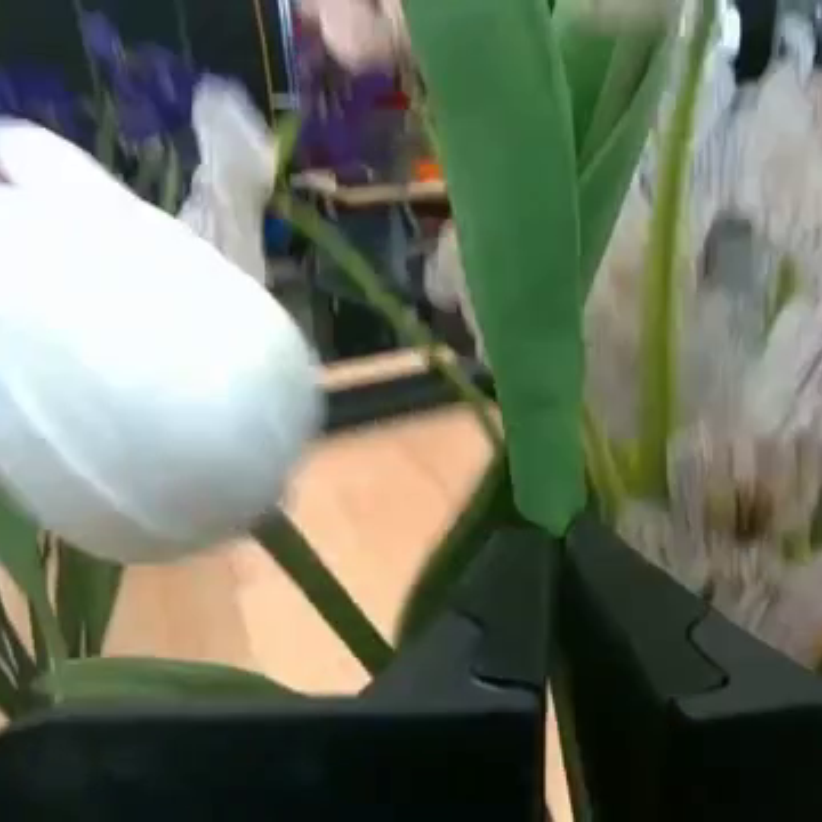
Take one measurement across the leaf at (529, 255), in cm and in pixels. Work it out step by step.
Real span ≈ 1.6 cm
Endpoints: (466, 270), (577, 245)
Span in pixels = √((577 − 466)² + (270 − 245)²) = 114 px
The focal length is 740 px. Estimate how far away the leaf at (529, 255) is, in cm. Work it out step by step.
Distance = focal length × real span / span in pixels = 740 × 1.6 / 114 = 10.4 cm
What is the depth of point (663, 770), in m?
0.061
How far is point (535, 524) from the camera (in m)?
0.103
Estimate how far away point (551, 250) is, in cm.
10.1
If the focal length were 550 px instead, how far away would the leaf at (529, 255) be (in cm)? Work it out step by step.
Distance = focal length × real span / span in pixels = 550 × 1.6 / 114 = 7.7 cm
